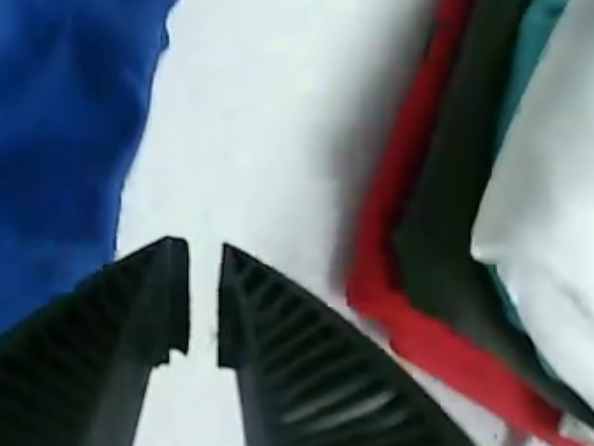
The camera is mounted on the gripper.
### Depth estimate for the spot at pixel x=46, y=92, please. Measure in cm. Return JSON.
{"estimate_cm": 23.0}

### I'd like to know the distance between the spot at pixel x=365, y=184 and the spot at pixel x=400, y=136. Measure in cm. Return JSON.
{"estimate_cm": 2.0}

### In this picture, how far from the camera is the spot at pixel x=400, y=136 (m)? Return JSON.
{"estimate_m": 0.272}

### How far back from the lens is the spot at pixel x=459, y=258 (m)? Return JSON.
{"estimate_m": 0.241}

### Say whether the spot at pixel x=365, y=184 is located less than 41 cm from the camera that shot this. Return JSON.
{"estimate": true}

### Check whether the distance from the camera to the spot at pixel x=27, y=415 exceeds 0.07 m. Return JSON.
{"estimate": true}

